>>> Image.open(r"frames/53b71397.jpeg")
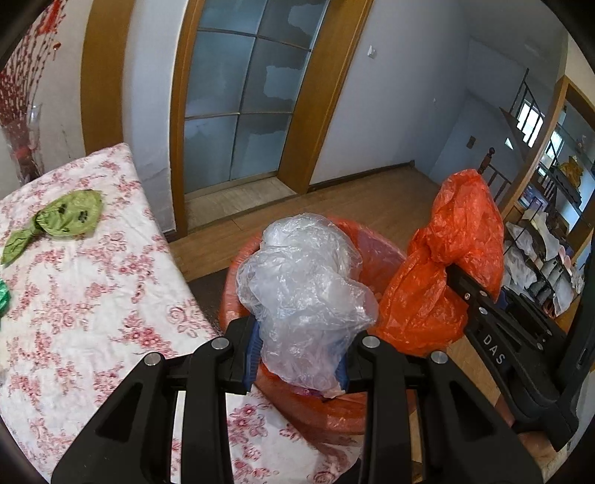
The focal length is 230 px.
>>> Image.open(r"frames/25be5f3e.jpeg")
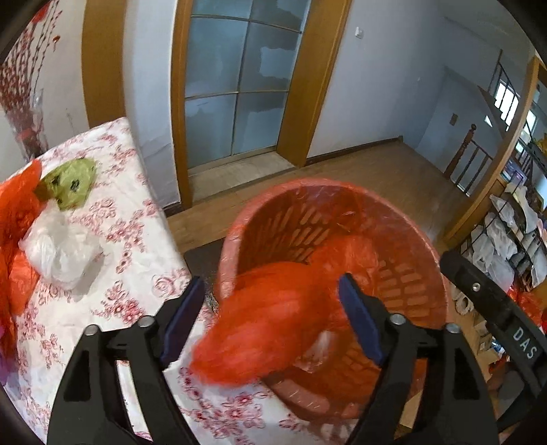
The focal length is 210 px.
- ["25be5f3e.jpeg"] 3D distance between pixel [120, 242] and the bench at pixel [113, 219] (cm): 3.4
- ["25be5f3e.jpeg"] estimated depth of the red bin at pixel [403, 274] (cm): 26.8
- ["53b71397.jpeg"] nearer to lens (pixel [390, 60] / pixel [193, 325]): pixel [193, 325]
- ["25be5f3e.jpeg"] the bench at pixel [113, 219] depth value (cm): 16.7
